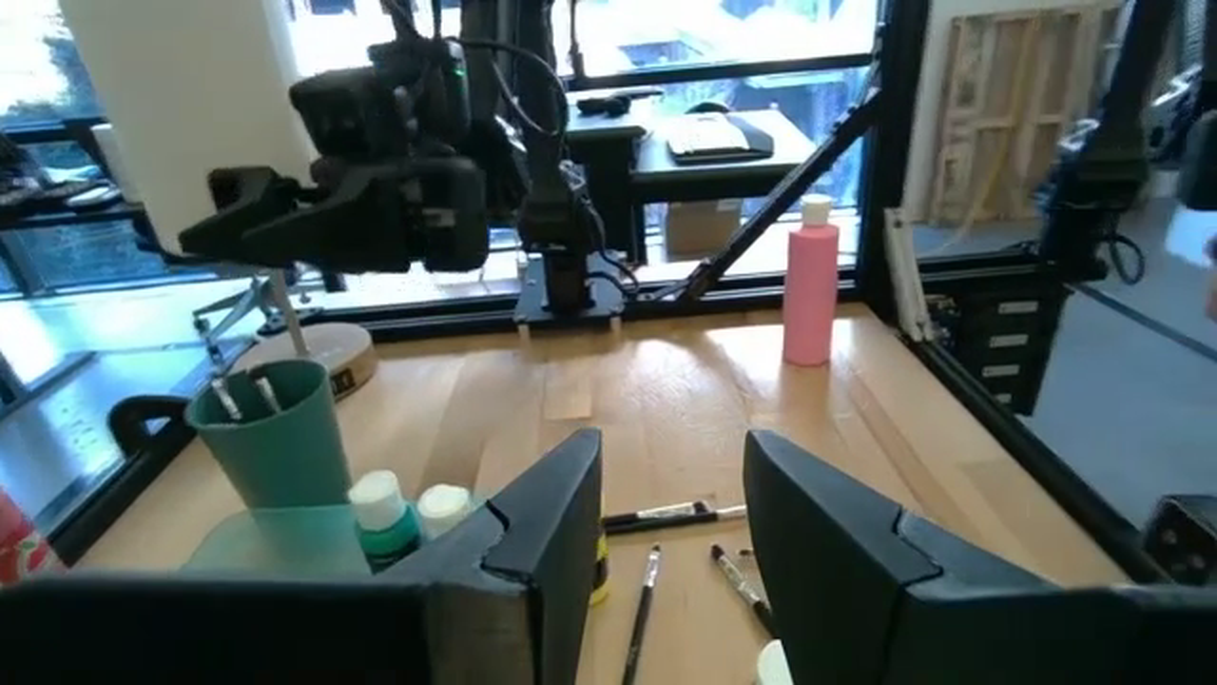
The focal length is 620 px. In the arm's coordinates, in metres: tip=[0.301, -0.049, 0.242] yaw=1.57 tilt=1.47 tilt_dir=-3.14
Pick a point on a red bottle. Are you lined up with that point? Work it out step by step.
Red bottle: pixel (23, 548)
Where the gripper would land if lowered straight down: below the picture
Gap right in the picture ≈ -0.319 m
Gap up in the picture ≈ 0.146 m
Picture right, in the arm's axes = (cos(yaw), sin(yaw)) = (cos(1.57), sin(1.57)) = (0.001, 1.000)
Picture up, in the arm's axes = (-sin(yaw), cos(yaw)) = (-1.000, 0.001)
Move = gap right * picture right + gap up * picture up = -0.319 * (0.001, 1.000) + 0.146 * (-1.000, 0.001) = (-0.146, -0.319) m
Goal = tip + move = (0.301, -0.049) + (-0.146, -0.319) = (0.155, -0.368) m
Length of the move = sqrt((-0.146)^2 + (-0.319)^2) = 0.351 m
Lined up (within 0.02 m)? 0.351 >= 0.02, so no
